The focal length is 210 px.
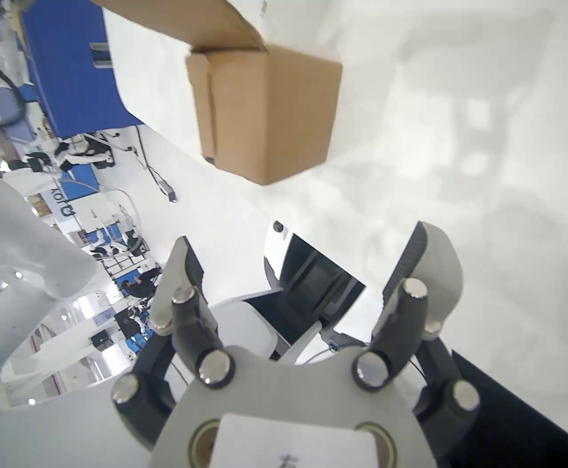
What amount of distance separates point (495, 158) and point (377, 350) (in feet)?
0.471

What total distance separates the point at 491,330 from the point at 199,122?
11.45 inches

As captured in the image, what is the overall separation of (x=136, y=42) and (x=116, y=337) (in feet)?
22.849

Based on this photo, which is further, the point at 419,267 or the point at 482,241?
the point at 482,241

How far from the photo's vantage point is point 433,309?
0.243ft

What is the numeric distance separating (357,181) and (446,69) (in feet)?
0.311

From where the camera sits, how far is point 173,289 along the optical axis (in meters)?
0.085

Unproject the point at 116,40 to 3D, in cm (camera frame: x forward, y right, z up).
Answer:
(38.2, -36.0, 36.8)

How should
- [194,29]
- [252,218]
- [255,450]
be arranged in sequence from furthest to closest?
[252,218] → [194,29] → [255,450]

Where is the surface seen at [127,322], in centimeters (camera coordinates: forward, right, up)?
(485.6, -404.5, -244.7)

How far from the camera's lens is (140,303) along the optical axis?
467.9 cm

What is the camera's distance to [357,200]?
0.200 metres

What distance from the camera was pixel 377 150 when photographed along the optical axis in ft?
0.560

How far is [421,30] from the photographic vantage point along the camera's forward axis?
0.409 ft

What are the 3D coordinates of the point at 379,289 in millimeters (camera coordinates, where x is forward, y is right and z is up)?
(226, 93, -71)

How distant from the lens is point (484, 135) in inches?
5.01

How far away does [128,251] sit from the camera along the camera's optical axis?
4.319 meters

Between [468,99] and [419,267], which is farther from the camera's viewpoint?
[468,99]

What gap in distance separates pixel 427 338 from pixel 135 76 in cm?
57.0

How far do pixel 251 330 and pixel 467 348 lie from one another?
0.396 m

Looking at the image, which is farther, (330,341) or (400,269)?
(330,341)

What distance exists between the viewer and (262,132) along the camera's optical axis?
0.427ft

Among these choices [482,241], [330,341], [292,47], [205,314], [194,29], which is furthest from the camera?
[330,341]
